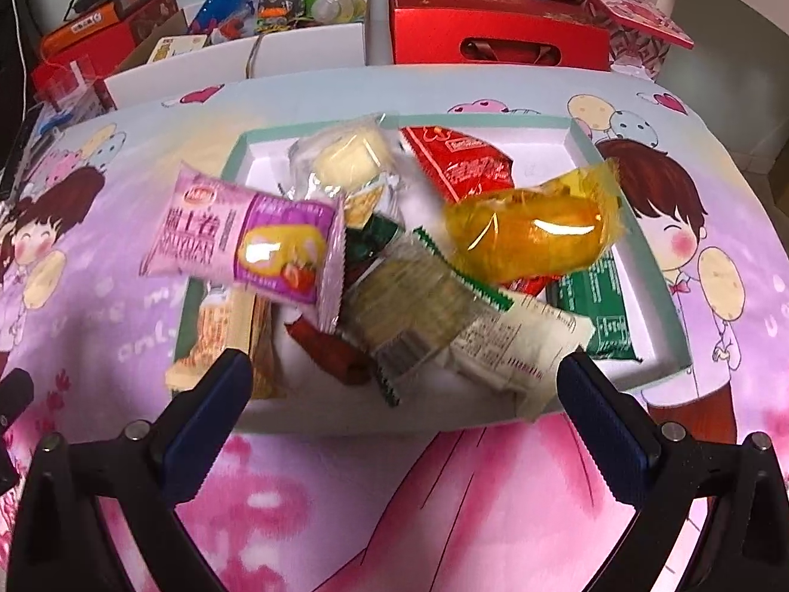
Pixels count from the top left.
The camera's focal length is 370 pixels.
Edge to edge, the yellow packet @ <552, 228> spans 1.8 in.
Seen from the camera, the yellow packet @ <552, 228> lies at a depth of 6.6 in.
